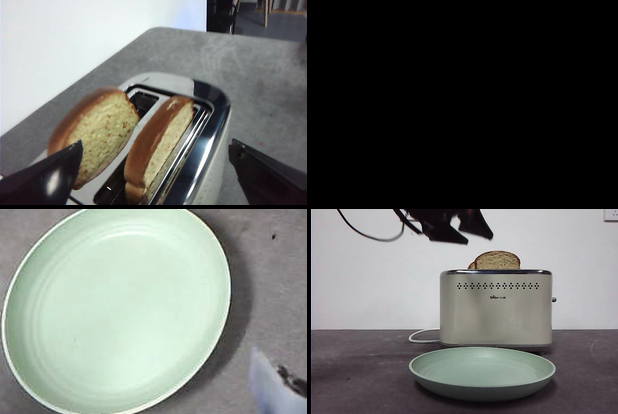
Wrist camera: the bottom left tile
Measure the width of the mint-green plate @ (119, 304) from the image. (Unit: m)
0.196 m
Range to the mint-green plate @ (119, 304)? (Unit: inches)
It's roughly 16.9 in from the lens.
